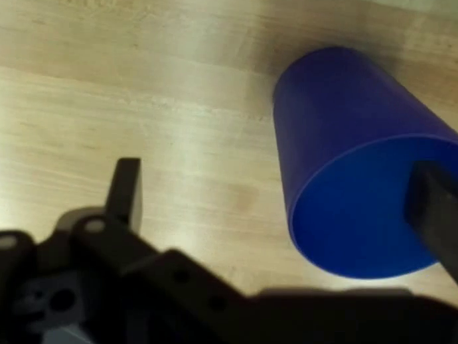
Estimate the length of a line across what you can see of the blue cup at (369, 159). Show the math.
Physical size ≈ 8.1 cm
Opposite edges: (295, 246), (419, 101)
Size in pixels = sqrt((419 - 295)^2 + (246 - 101)^2) = 191 px
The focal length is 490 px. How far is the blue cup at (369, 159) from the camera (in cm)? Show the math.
Distance = focal length * physical size / size in pixels = 490 * 8.1 / 191 = 20.8 cm
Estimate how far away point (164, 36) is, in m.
0.258
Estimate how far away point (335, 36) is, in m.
0.260
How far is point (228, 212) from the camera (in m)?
0.329
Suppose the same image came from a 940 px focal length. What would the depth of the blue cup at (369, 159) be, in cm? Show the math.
Distance = focal length * physical size / size in pixels = 940 * 8.1 / 191 = 39.9 cm
